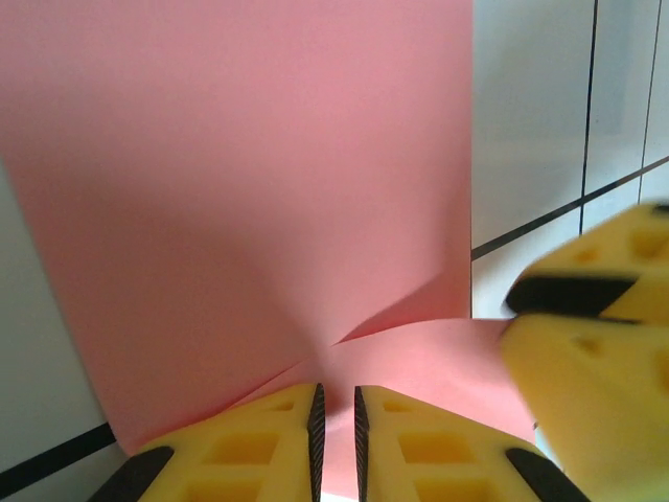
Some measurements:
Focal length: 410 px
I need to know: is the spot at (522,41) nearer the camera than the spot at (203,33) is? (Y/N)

N

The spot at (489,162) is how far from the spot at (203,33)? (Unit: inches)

That's roughly 3.8 inches.

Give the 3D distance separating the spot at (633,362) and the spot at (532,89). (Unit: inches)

That's roughly 4.2 inches.

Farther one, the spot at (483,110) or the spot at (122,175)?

That would be the spot at (483,110).

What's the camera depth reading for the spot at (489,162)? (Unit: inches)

It's roughly 5.2 inches from the lens.

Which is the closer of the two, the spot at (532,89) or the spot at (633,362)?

Going with the spot at (633,362).

